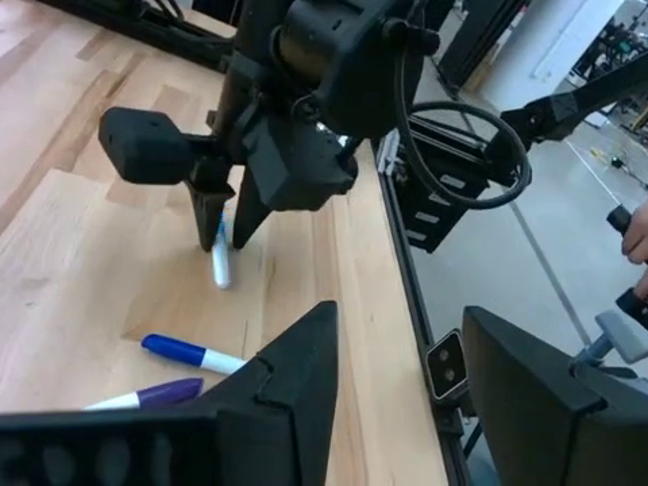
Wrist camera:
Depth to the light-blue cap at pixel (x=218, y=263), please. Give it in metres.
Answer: Looks like 0.351 metres.
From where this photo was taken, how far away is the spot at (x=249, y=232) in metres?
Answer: Its depth is about 0.358 metres.
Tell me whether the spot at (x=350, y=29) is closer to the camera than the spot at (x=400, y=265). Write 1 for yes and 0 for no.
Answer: 1
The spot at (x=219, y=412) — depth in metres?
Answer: Close to 0.038 metres.
